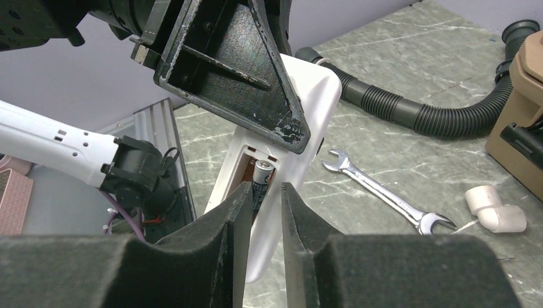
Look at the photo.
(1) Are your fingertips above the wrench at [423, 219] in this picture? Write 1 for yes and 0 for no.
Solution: 1
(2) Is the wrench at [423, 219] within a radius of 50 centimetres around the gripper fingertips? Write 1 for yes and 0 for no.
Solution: 1
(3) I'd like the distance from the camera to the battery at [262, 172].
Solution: 14.6 centimetres
